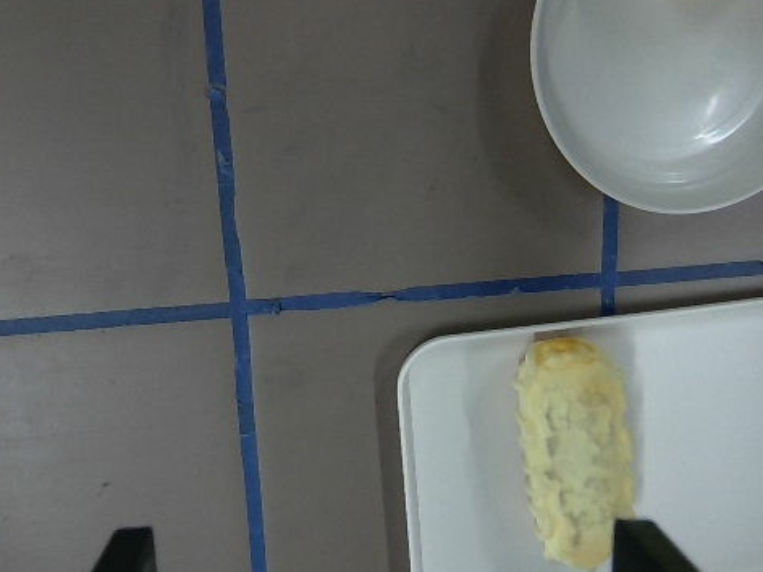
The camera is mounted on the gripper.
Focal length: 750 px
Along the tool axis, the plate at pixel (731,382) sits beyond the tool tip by 13.5 inches.
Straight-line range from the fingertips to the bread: 13.2 inches.
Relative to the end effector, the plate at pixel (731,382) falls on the right.
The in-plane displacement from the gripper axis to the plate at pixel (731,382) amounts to 10.4 inches to the right and 2.0 inches down.
